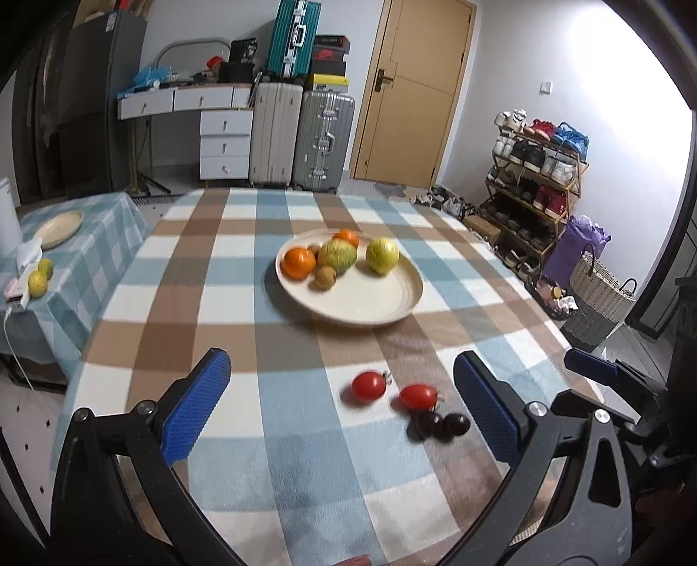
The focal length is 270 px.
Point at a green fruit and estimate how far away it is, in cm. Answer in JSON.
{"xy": [383, 252], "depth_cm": 36.8}
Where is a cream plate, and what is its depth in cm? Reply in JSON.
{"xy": [364, 297], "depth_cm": 34.6}
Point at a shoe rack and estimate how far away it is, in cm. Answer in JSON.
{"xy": [516, 136], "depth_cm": 135.3}
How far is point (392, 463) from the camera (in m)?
0.179
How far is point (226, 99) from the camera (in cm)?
131.7
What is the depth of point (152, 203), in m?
1.420
